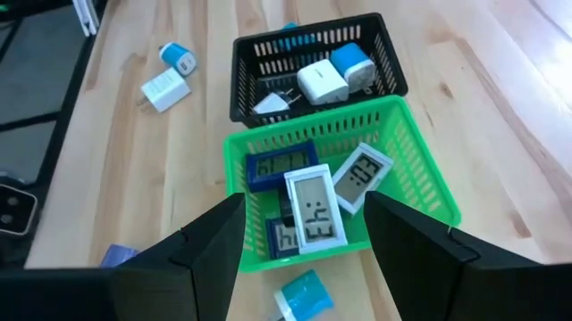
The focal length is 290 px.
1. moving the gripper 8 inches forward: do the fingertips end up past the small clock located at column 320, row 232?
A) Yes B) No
A
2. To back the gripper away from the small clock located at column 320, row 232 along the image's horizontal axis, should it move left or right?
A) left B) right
A
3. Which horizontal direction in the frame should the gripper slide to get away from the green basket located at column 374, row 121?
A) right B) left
B
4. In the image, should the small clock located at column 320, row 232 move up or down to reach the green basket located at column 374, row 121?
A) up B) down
A
